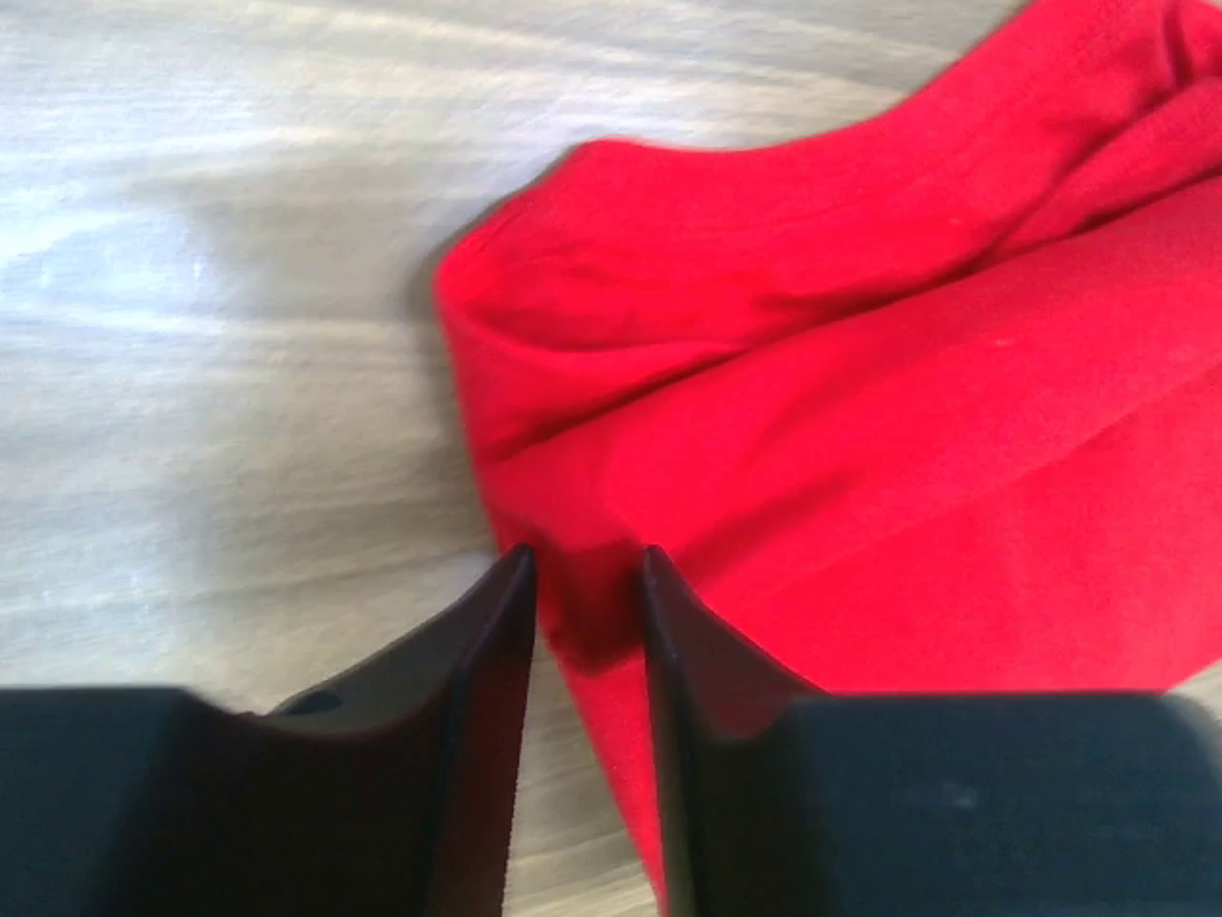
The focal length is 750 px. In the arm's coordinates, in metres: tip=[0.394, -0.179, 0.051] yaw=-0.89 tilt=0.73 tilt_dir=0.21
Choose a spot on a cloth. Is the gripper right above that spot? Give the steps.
Cloth: at (888, 367)
Spot straight below the gripper: (555, 533)
Gap right in the image ~ 0.086 m
Gap up in the image ~ 0.033 m
Image right, in the arm's axes = (cos(yaw), sin(yaw)) = (cos(-0.89), sin(-0.89)) = (0.629, -0.777)
Image up, in the arm's axes = (-sin(yaw), cos(yaw)) = (0.777, 0.629)
Move = gap right * image right + gap up * image up = 0.086 * (0.629, -0.777) + 0.033 * (0.777, 0.629) = (0.080, -0.046) m
Target = tip + move = (0.394, -0.179) + (0.080, -0.046) = (0.474, -0.225) m
Distance to move = sqrt(0.080**2 + (-0.046)**2) = 0.092 m
Lined up (within 0.02 m)? 0.092 >= 0.02, so no
